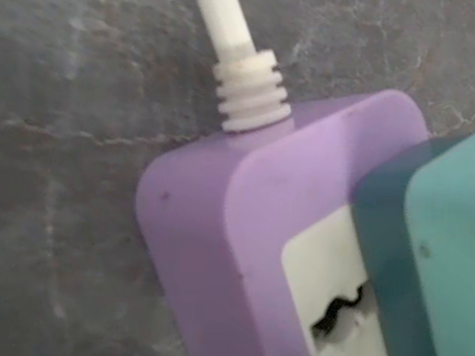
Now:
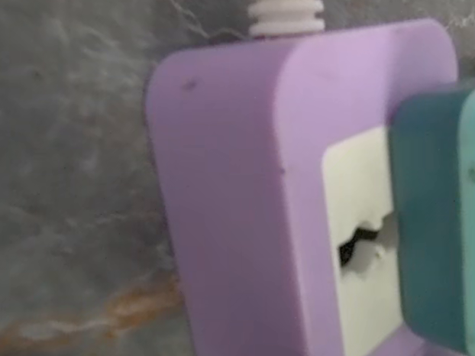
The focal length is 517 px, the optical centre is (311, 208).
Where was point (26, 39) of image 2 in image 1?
[118, 214]
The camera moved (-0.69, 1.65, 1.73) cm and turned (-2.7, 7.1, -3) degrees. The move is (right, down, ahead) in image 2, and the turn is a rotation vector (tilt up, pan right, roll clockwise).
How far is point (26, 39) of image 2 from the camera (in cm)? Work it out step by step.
Match in image 1: (118, 214)
Lens distortion: small, but non-square pixels can throw off triangulation
Estimated depth ≈ 7.1 cm
